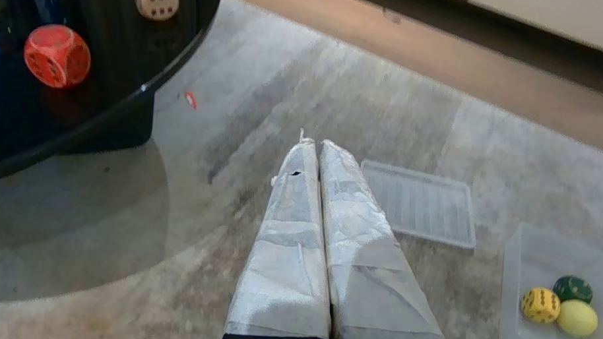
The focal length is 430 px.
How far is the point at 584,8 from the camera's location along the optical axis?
1.35 meters

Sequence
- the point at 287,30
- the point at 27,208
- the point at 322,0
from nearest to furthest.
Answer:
the point at 27,208, the point at 287,30, the point at 322,0

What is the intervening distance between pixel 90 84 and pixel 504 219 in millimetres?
931

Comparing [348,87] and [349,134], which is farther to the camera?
[348,87]

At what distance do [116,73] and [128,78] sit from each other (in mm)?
18

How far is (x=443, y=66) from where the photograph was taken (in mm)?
1411

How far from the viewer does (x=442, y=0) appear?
5.586 feet

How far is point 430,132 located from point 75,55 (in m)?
0.95

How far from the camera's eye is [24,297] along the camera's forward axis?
28.60 inches

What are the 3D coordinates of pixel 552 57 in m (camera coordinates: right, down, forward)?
(0.874, -0.390, 1.557)

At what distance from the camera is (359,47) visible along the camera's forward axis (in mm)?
1403

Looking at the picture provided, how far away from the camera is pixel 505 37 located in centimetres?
159.6

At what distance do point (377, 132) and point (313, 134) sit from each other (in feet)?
0.62

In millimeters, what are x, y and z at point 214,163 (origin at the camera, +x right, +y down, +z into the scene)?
(-206, -11, 995)

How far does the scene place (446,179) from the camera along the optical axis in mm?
1083

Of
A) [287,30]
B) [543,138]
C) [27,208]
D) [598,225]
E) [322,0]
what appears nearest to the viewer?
[27,208]

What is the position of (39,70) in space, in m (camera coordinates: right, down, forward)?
(-0.284, -0.107, 0.448)

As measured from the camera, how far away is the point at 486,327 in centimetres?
84.3

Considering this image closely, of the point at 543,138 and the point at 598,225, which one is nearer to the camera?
the point at 598,225

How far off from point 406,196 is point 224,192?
16.78 inches

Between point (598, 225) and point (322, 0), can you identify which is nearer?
point (598, 225)

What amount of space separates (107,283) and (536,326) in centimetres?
83.2

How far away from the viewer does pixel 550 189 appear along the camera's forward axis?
1.12m
